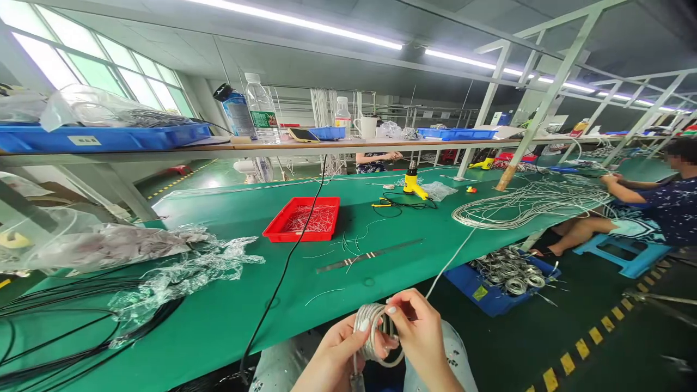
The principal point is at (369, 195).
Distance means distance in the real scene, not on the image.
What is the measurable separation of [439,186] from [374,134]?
70.0 cm

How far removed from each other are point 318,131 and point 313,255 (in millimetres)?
594

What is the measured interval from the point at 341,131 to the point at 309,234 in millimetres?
528

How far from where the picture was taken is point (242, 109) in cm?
53.9

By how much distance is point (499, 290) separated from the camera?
0.996 meters

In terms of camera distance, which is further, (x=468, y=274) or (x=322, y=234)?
(x=468, y=274)

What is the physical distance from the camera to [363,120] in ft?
2.691

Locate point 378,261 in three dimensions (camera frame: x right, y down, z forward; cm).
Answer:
(2.9, 28.9, 57.6)

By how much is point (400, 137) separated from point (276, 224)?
72.3cm

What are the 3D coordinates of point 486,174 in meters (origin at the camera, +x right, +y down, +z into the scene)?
(1.272, -0.295, 1.900)

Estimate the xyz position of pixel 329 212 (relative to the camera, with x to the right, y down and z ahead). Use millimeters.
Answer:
(-198, 116, 875)

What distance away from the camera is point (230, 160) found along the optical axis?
14.936ft

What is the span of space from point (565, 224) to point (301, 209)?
294.7 cm

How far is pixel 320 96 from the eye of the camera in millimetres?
2096

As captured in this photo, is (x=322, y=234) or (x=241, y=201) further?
(x=241, y=201)

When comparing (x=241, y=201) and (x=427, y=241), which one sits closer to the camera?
(x=427, y=241)

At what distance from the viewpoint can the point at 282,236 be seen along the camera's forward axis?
655 millimetres

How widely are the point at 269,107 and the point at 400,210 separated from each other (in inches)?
29.88

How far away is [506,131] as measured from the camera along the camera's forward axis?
1.157 meters

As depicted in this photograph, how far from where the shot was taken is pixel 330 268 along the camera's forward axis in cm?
54.7

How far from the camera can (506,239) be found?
2.299 ft
